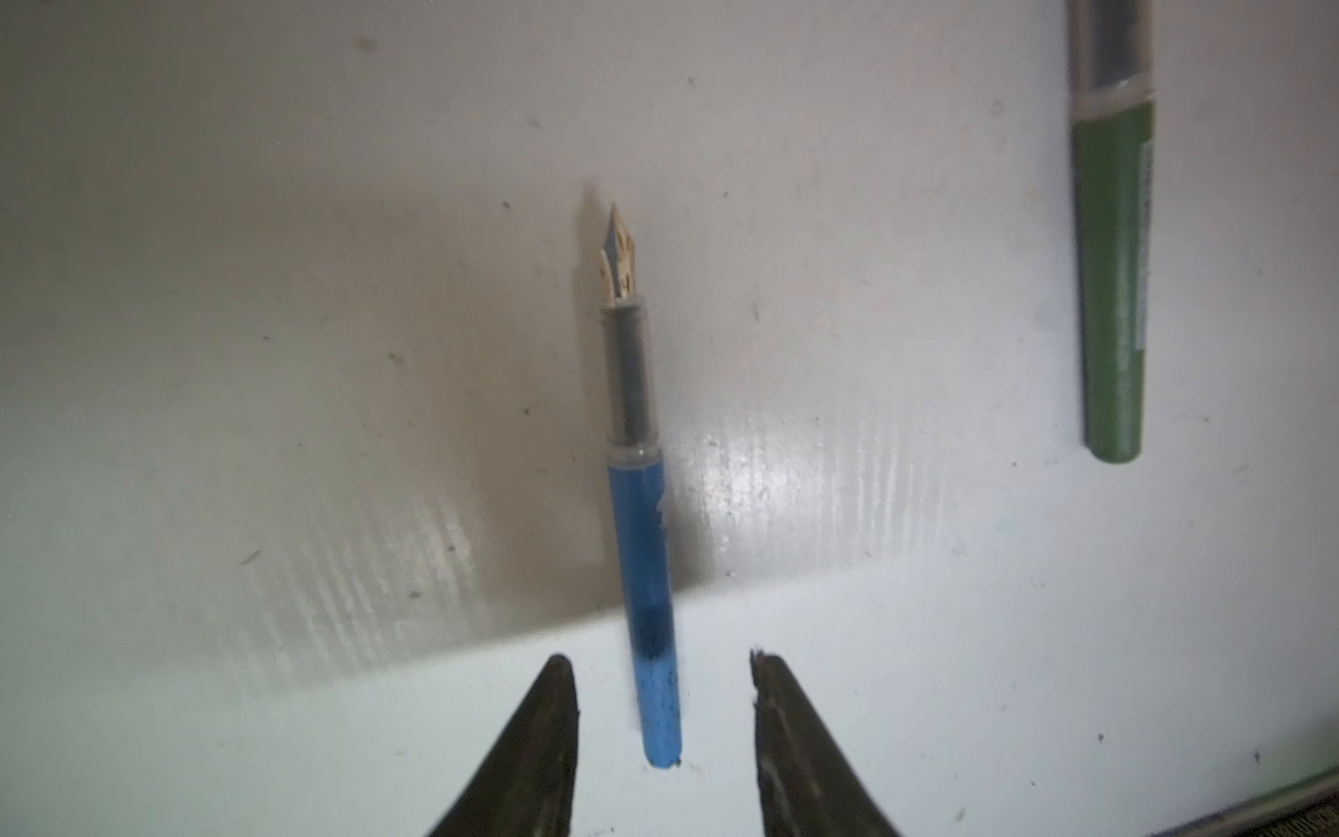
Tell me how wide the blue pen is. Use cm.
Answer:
1.2
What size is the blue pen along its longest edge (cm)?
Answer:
12.9
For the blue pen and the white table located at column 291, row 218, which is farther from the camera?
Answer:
blue pen
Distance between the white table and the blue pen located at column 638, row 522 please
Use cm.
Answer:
8.2
